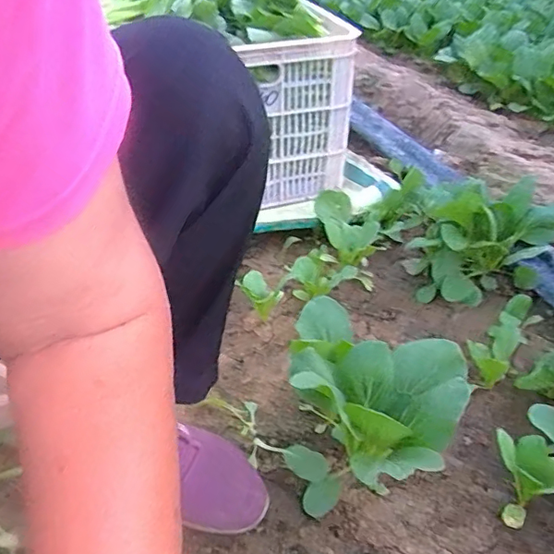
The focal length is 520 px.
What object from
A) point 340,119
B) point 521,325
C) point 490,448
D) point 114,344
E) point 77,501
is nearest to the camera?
point 77,501

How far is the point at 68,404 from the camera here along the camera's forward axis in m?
0.243

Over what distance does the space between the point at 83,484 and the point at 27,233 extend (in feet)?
0.371

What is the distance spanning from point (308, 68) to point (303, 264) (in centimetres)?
33.6

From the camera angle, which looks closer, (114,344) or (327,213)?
(114,344)

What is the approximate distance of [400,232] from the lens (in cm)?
93.7

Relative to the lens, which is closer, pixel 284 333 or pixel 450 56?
pixel 284 333

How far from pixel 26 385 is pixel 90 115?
13.8 cm

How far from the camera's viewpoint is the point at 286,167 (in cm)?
99.0

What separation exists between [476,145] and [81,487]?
1.071 metres

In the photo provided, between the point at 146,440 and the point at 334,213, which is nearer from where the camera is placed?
the point at 146,440

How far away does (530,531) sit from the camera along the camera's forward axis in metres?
0.538

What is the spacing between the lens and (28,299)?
0.225 meters

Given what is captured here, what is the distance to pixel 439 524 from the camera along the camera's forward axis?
1.764 ft

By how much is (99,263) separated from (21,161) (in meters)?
0.067

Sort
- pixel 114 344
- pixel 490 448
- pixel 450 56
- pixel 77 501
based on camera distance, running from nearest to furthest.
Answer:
1. pixel 77 501
2. pixel 114 344
3. pixel 490 448
4. pixel 450 56

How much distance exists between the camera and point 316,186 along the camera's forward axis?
1.013 meters

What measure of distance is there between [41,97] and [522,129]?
52.52 inches

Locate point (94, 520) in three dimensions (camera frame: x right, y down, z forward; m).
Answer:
(-0.078, 0.104, 0.224)

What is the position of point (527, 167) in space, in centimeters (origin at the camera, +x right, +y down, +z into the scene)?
(47.6, -20.8, 99.6)

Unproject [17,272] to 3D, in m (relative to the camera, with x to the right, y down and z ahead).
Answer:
(-0.105, -0.002, 0.211)

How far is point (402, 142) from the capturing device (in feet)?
3.774

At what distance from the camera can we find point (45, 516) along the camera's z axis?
23.0 cm
